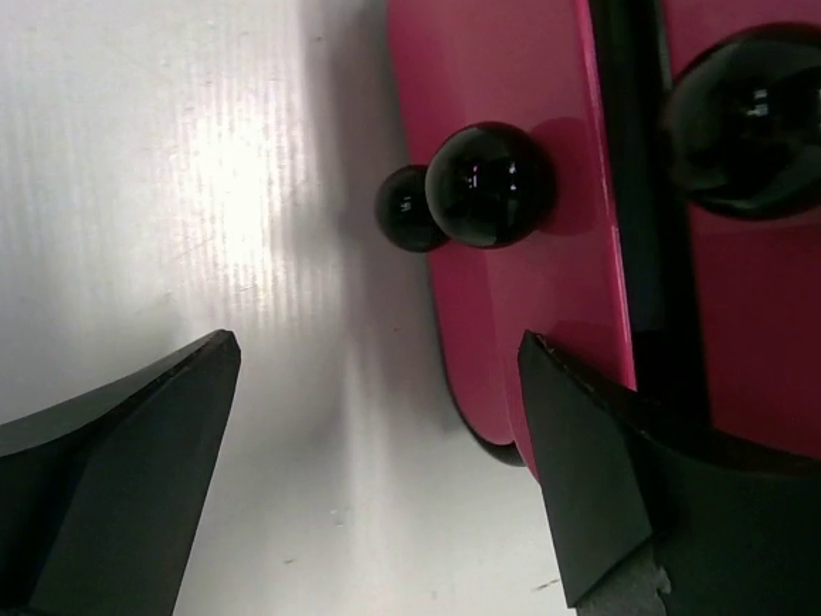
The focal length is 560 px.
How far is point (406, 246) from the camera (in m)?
0.19
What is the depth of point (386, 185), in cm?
19.0
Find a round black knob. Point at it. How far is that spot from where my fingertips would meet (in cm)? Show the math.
Where the fingertips would meet: pixel (376, 345), depth ≈ 14.9 cm
Round black knob: pixel (760, 108), depth ≈ 7.9 cm
Ahead = object depth − fingertip depth = 7.9 − 14.9 = -7.0 cm
Right of the fingertips ≈ 5.8 cm
Down from the fingertips ≈ -4.2 cm
Distance = √(ahead² + right² + down²) = √((-7.0)² + 5.8² + (-4.2)²) = 10.0 cm
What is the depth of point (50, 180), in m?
0.17
